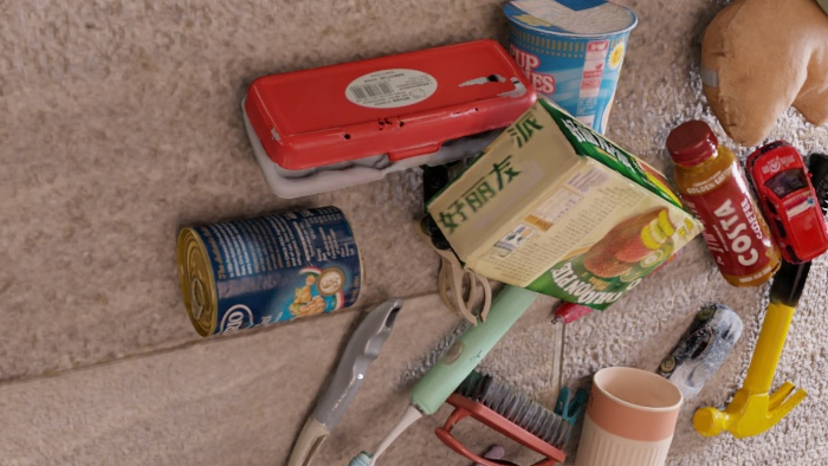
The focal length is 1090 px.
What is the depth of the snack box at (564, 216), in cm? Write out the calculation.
Opposite edges: (489, 144), (629, 290)
Actual span: about 15.1 cm
Span in pixels = sqrt((629 - 489)^2 + (290 - 144)^2) = 202 px
Depth = focal length * actual span / span in pixels = 1090 * 15.1 / 202 = 81.5 cm
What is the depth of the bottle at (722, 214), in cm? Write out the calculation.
Opposite edges: (683, 122), (759, 285)
Actual span: about 16.0 cm
Span in pixels = sqrt((759 - 683)^2 + (285 - 122)^2) = 180 px
Depth = focal length * actual span / span in pixels = 1090 * 16.0 / 180 = 96.9 cm
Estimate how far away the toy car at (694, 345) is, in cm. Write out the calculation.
Opposite edges: (731, 308), (675, 385)
Actual span: about 9.1 cm
Span in pixels = sqrt((731 - 675)^2 + (385 - 308)^2) = 95 px
Depth = focal length * actual span / span in pixels = 1090 * 9.1 / 95 = 104.4 cm
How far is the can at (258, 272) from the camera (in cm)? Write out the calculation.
Opposite edges: (179, 284), (358, 248)
Actual span: about 12.6 cm
Span in pixels = sqrt((358 - 179)^2 + (284 - 248)^2) = 183 px
Depth = focal length * actual span / span in pixels = 1090 * 12.6 / 183 = 75.0 cm
